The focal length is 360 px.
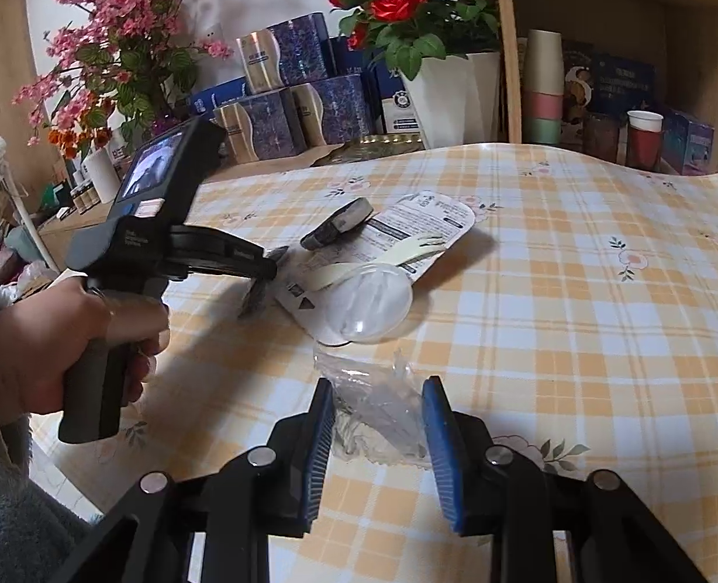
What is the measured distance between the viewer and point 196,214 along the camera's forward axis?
0.532 meters

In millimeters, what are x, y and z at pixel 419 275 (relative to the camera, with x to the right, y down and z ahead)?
(44, -12, 263)

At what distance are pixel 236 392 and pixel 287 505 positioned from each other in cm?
18.0

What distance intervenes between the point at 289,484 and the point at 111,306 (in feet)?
0.530

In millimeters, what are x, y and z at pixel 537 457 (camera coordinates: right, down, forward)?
(91, 85, 155)

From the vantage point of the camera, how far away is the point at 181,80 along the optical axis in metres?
0.917

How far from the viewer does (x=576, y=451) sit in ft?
0.492

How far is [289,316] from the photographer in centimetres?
28.2

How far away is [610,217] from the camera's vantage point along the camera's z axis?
1.034ft

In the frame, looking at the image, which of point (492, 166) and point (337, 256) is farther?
point (492, 166)

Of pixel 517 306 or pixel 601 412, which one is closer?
pixel 601 412

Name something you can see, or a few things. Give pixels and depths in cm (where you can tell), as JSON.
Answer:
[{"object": "spork", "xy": [416, 247], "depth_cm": 27.0}, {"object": "yellow plaid cloth", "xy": [613, 336], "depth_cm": 20.1}, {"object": "crumpled clear wrapper", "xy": [379, 400]}]

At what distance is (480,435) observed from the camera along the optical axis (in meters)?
0.086

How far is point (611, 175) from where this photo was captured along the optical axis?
395 mm

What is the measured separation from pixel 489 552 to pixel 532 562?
4.41 inches

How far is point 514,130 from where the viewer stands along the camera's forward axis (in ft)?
1.512

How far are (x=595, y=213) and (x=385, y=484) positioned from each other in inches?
13.70

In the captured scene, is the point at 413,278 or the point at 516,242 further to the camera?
the point at 516,242
